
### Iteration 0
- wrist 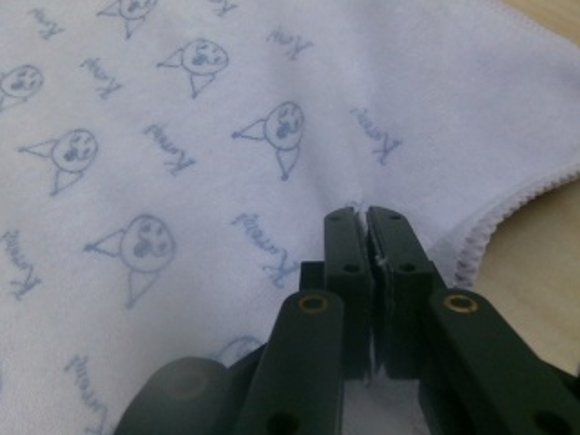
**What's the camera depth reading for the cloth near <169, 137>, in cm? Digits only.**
16.8

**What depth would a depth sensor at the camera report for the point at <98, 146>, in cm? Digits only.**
17.3


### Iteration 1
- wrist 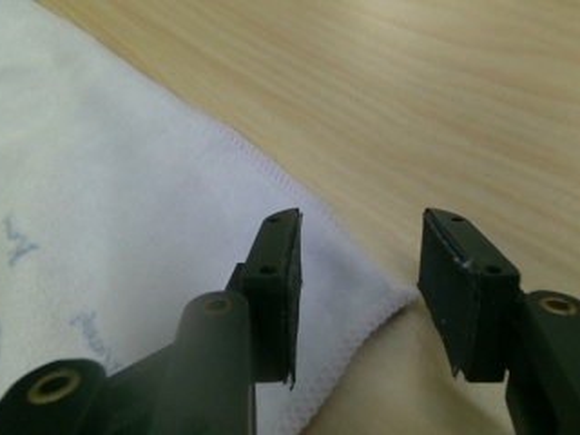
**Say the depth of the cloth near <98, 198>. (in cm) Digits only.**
15.3

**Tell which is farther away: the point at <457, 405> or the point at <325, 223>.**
point at <325, 223>

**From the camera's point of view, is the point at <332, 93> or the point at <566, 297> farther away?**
point at <332, 93>

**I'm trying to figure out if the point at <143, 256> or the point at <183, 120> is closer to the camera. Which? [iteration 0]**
point at <143, 256>

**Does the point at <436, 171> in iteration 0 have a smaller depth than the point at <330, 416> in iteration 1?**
No.

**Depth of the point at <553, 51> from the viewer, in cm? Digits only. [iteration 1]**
15.0

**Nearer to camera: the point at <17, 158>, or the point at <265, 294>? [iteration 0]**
point at <265, 294>

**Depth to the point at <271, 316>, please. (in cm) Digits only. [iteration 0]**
10.7

